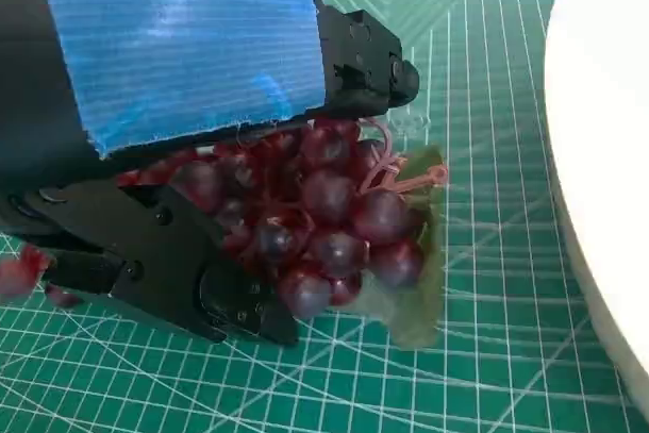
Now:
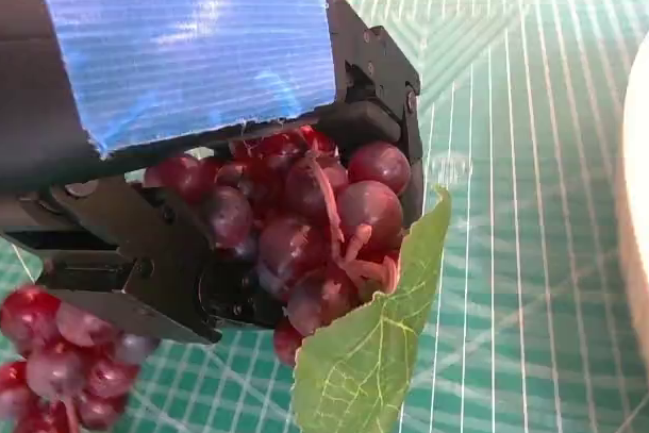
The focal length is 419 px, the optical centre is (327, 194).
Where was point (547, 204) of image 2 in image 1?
[500, 147]
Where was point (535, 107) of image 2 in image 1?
[491, 60]
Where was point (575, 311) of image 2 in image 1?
[526, 240]
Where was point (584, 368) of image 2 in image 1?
[534, 294]
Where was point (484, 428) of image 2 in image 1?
[436, 354]
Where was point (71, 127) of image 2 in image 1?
on the gripper
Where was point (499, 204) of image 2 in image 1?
[455, 151]
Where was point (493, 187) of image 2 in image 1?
[449, 137]
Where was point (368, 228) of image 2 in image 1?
moved
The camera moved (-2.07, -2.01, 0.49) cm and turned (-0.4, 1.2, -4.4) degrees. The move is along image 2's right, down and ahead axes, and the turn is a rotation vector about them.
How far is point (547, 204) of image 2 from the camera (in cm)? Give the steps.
Same point in image 1: (500, 147)
Lens distortion: small
Without the rotation = (500, 147) rotated by (0.4, -1.2, 4.4) degrees = (493, 157)
Disparity in x = 493 - 547 = -54 px
Pixels from centre = 493 - 327 = 166 px
Depth = (focal length × move right - pixels from centre × move ahead) / disparity = (419 × (-2.07) - 166 × 0.49) / (-54) = (-867.33 - 81.34) / (-54) = -948.67 / (-54) = 17.6 cm
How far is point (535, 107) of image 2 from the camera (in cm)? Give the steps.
Same point in image 1: (491, 60)
Lens distortion: small
Without the rotation = (491, 60) rotated by (0.4, -1.2, 4.4) degrees = (491, 70)
Disparity in x = 491 - 535 = -44 px
Pixels from centre = 491 - 327 = 164 px
Depth = (focal length × move right - pixels from centre × move ahead) / disparity = (419 × (-2.07) - 164 × 0.49) / (-44) = (-867.33 - 80.36) / (-44) = -947.69 / (-44) = 21.5 cm
